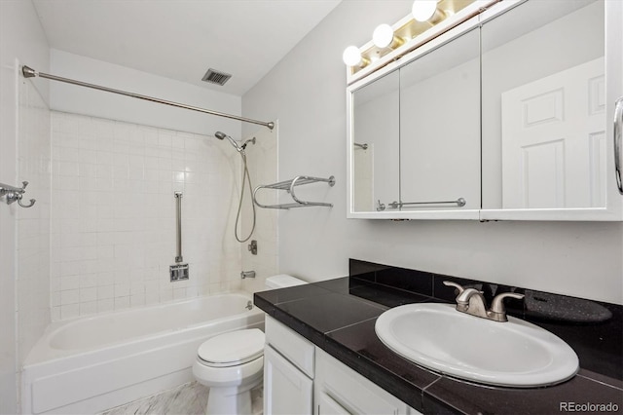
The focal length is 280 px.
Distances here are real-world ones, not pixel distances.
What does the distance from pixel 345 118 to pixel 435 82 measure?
0.58 metres

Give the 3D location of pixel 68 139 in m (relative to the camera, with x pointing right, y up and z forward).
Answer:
(-1.90, 0.53, 2.15)

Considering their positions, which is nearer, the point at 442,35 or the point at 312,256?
the point at 442,35

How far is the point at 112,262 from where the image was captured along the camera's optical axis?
2.31m

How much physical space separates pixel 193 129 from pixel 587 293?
2913 mm

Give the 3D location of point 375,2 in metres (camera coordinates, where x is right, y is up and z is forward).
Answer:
(0.33, 1.07, 1.43)

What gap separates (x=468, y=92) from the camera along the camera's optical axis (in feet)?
3.34

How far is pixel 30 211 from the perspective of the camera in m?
1.64

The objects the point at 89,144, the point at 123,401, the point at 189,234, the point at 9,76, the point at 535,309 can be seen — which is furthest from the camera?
the point at 189,234

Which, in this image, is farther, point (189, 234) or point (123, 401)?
point (189, 234)

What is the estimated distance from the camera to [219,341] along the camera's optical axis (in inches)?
66.1

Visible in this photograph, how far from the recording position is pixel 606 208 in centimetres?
69

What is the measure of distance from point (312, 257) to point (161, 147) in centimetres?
179

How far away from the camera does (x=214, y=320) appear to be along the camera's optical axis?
2008 millimetres

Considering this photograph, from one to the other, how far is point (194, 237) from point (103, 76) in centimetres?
155

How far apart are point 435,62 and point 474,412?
1.16 meters

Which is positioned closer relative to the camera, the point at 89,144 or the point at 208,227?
the point at 89,144

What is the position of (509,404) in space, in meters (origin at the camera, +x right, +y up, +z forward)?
(0.36, -0.36, 0.50)

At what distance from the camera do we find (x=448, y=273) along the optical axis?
111cm

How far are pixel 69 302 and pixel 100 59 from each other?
196cm

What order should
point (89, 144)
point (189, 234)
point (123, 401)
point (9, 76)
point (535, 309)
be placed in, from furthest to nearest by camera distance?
point (189, 234) → point (89, 144) → point (123, 401) → point (9, 76) → point (535, 309)

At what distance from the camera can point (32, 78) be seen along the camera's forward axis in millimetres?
1683

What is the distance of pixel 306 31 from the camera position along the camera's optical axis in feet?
6.33
